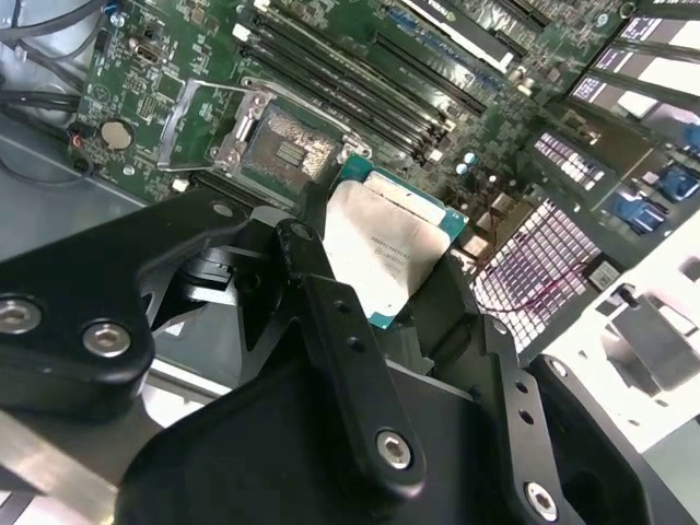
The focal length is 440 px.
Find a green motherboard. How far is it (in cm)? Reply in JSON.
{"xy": [252, 97], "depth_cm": 29.4}
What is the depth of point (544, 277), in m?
0.263
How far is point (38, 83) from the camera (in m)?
0.308
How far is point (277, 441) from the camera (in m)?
0.066
